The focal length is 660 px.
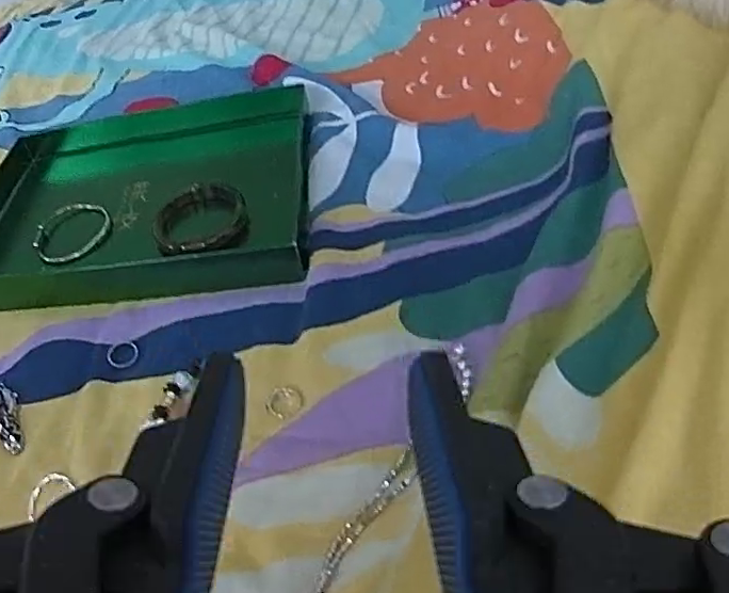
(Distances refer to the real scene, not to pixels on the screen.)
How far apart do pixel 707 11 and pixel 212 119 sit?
1.429 ft

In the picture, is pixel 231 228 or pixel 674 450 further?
pixel 231 228

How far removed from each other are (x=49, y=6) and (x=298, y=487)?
1.138 metres

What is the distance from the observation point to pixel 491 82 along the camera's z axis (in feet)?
1.679

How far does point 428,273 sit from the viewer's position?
1.324ft

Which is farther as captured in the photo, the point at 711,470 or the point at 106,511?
the point at 711,470

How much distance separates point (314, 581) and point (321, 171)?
312 millimetres

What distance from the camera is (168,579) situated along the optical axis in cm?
7.3

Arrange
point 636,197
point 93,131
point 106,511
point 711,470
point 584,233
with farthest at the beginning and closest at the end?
point 93,131
point 584,233
point 636,197
point 711,470
point 106,511

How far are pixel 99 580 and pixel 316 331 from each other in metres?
0.329

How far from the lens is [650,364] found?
0.864 ft

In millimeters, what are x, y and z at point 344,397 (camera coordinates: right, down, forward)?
(-10, 56, 358)

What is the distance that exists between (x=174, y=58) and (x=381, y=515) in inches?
23.80

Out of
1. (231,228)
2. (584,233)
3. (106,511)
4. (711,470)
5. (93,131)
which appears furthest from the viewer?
(93,131)

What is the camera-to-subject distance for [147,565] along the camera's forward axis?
7.4 centimetres

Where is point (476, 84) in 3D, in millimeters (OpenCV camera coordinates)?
(96, -175, 522)

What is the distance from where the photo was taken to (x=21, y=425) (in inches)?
14.84

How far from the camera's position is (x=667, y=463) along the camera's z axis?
22.8cm

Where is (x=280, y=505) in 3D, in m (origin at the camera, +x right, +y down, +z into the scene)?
(-0.040, 0.105, 0.315)

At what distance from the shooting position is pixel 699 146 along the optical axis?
0.292 metres

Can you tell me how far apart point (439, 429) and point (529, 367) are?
239 mm

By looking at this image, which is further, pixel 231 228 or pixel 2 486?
pixel 231 228

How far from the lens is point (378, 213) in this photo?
0.453 m
